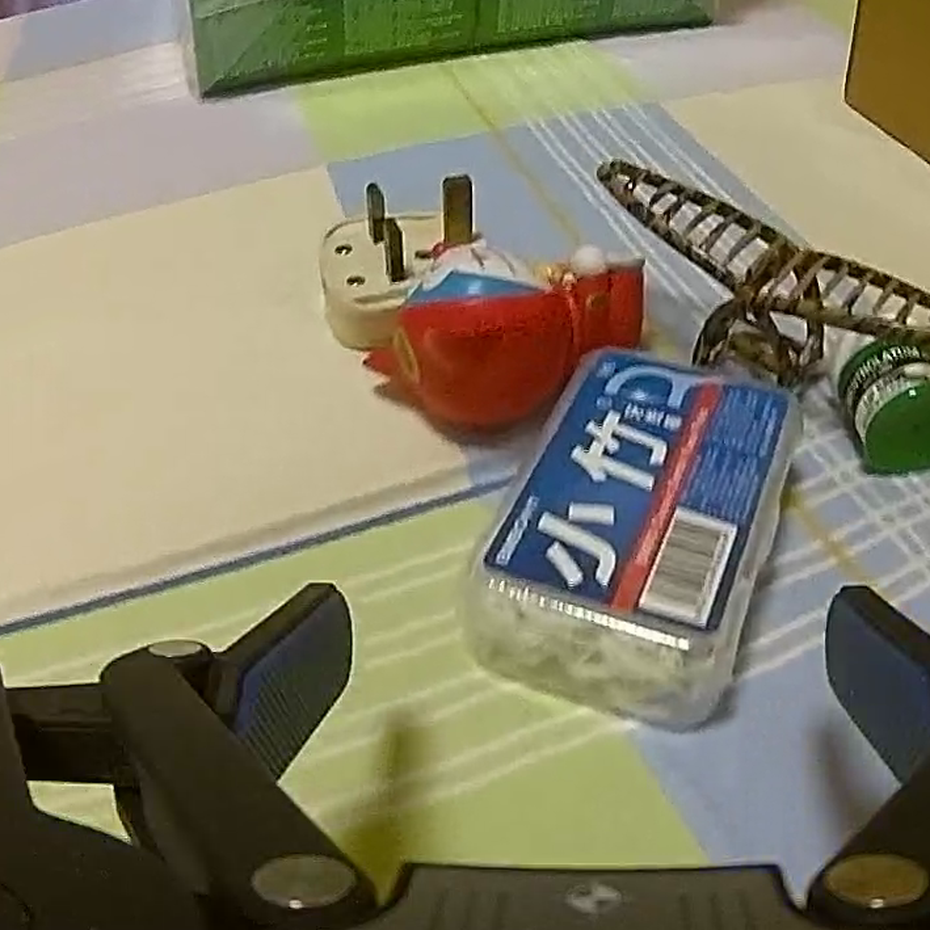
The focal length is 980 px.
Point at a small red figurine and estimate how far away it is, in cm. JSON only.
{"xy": [495, 332], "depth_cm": 23.0}
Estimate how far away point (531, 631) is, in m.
0.186
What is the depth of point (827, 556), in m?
0.231
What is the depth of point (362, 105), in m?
0.400
